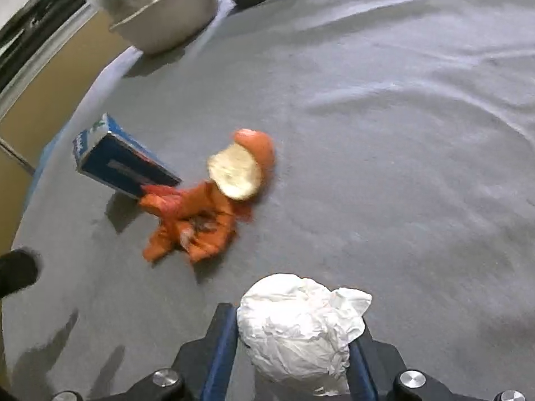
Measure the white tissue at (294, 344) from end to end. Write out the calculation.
Physical span: about 3.3 cm
Edges: (285, 383), (311, 279)
Span in the image = sqrt((311 - 285)^2 + (383 - 279)^2) = 107 px
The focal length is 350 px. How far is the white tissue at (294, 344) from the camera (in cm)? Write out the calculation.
Depth = focal length * physical span / span in the image = 350 * 3.3 / 107 = 10.8 cm
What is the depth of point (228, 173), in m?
0.211
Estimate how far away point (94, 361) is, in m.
0.205
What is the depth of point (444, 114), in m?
0.188
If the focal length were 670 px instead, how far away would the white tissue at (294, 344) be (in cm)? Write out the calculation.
Depth = focal length * physical span / span in the image = 670 * 3.3 / 107 = 20.7 cm
